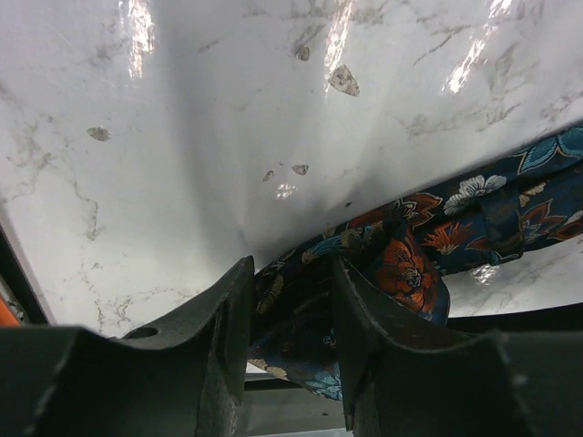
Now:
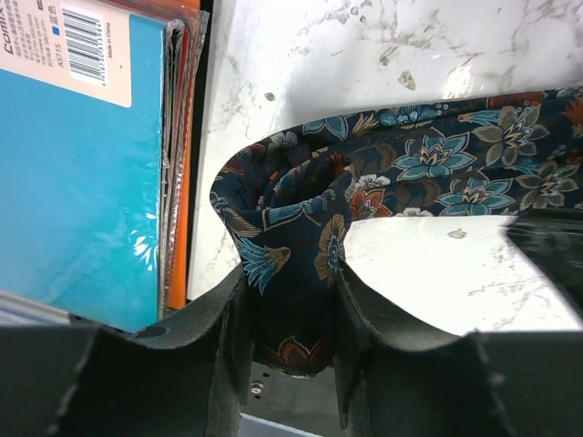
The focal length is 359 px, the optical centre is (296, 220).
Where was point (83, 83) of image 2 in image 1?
out of view
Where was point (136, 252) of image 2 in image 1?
out of view
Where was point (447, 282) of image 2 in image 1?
hidden
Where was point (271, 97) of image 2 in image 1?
[103, 135]
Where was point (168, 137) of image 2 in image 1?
out of view
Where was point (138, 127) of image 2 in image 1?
out of view
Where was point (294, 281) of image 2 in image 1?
moved
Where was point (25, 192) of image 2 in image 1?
out of view
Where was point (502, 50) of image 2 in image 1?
[501, 19]
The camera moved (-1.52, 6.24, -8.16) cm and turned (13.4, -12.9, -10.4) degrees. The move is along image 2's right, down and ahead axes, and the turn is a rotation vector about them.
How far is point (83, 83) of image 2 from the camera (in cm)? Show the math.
Match in image 1: out of view, so can't triangulate
Estimated depth ≈ 16.6 cm
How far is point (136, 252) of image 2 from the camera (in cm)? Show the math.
Match in image 1: out of view, so can't triangulate
Estimated depth ≈ 22.9 cm
